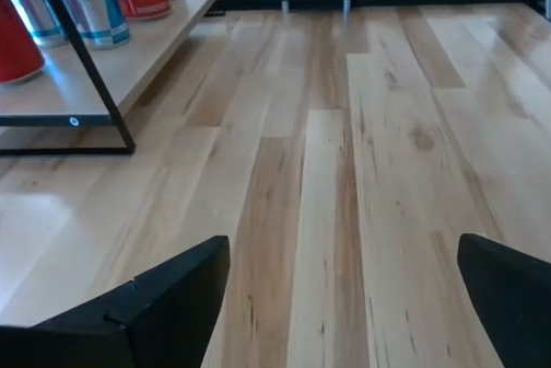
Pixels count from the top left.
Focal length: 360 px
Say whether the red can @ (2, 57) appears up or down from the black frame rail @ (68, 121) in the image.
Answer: Up.
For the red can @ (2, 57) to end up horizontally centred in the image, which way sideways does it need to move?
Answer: Right.
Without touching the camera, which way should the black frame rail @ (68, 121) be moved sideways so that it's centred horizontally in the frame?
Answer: Right.
